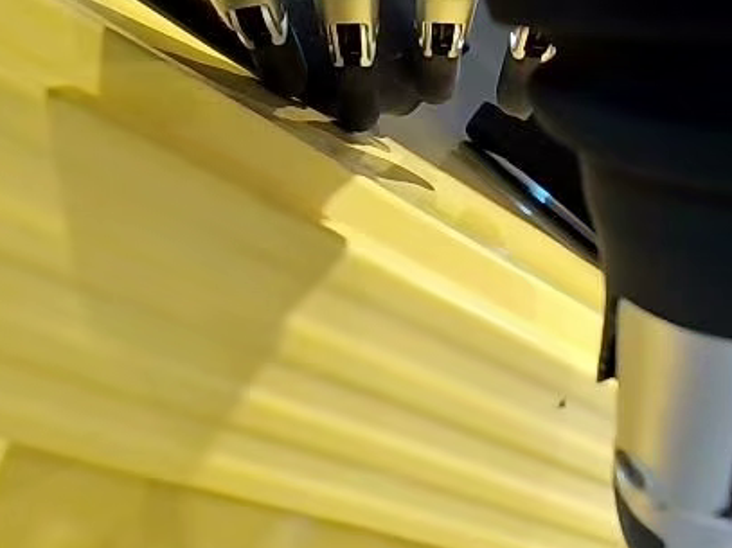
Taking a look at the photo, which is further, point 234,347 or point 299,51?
point 299,51

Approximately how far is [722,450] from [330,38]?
144 mm

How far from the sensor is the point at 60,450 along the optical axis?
121 mm

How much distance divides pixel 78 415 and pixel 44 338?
19 millimetres

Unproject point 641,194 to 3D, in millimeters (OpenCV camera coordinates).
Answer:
(33, -10, 67)

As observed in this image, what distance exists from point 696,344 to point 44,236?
0.110 m

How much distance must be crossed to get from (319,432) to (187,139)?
2.65 inches

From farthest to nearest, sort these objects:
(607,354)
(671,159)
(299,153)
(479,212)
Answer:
1. (479,212)
2. (299,153)
3. (607,354)
4. (671,159)

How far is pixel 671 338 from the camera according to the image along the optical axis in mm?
70

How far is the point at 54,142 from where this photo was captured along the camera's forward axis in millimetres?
99

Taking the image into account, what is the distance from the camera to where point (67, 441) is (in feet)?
0.398

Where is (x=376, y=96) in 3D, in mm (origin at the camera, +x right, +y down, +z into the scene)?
(4, -60, 187)

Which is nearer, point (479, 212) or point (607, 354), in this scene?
point (607, 354)

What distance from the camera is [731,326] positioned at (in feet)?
0.212

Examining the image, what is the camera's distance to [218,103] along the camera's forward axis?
0.104 m

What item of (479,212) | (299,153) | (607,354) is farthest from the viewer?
(479,212)

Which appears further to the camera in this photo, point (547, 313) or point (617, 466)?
point (547, 313)

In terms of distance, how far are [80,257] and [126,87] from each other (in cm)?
3.6

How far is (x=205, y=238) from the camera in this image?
11.6 centimetres

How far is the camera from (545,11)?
0.063m

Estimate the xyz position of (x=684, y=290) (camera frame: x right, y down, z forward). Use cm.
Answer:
(3.8, 0.2, 6.7)

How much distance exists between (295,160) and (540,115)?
56 millimetres

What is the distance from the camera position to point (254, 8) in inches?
5.87
